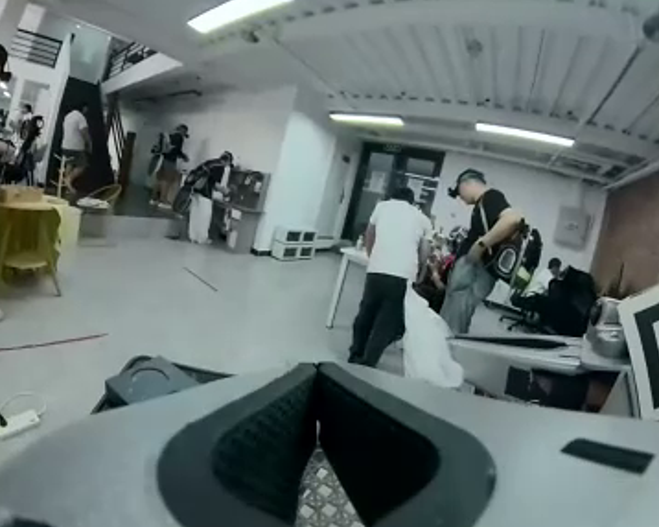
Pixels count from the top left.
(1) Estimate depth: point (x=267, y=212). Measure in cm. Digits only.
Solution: 429.2
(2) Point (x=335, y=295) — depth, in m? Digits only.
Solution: 2.604
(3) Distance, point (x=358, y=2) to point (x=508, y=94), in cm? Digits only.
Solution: 212.9
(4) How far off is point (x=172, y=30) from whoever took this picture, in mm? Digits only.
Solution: 2588
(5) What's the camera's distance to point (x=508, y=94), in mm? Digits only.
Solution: 2679
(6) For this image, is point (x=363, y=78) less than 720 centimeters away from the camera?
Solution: Yes.
